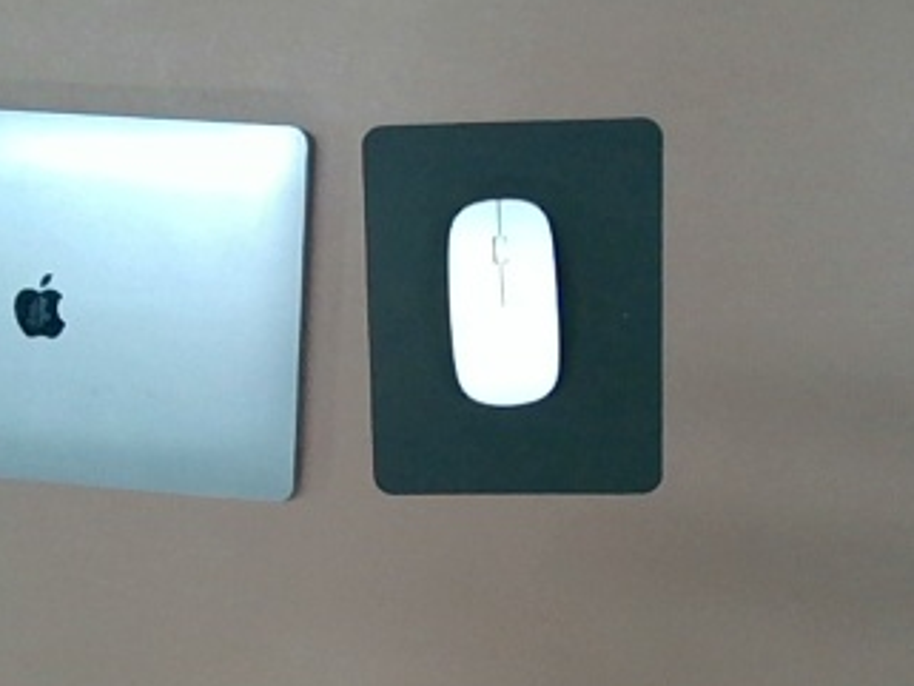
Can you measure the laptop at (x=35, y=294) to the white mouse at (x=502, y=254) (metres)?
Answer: 0.267 metres.
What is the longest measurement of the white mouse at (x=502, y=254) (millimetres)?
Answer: 111 millimetres.
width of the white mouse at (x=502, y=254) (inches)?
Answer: 2.2 inches.
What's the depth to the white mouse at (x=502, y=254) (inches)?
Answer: 23.3 inches.
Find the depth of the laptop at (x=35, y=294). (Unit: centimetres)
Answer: 62.7 centimetres.
